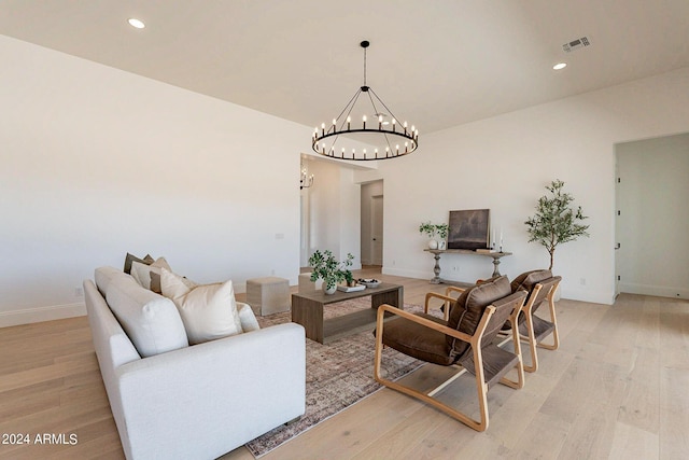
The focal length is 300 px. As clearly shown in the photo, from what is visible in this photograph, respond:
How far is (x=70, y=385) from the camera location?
2348mm

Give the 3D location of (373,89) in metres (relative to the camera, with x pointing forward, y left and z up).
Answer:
(4.75, -0.44, 2.18)

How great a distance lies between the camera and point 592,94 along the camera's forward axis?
495cm

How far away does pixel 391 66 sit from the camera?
13.3 ft

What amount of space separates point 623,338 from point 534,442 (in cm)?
256

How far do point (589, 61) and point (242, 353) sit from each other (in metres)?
5.30

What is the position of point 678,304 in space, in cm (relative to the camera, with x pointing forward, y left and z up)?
(478, -524, -116)

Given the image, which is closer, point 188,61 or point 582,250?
point 188,61

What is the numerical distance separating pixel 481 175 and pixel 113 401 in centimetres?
651

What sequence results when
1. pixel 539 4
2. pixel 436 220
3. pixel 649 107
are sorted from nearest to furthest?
pixel 539 4
pixel 649 107
pixel 436 220

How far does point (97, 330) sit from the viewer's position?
2014 mm

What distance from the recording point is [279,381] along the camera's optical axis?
5.68 feet

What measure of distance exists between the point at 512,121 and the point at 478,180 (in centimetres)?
124

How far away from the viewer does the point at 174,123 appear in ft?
15.8

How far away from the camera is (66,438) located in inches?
69.4

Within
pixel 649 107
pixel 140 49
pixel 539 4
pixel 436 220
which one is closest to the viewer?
pixel 539 4

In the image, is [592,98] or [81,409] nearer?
[81,409]

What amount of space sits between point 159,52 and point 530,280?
16.0ft

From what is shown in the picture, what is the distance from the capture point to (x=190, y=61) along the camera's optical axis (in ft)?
13.3

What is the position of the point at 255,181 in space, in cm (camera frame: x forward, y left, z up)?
(579, 169, 92)

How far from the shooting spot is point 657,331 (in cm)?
359

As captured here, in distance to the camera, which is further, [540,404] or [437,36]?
[437,36]

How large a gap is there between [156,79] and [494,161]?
6065 millimetres
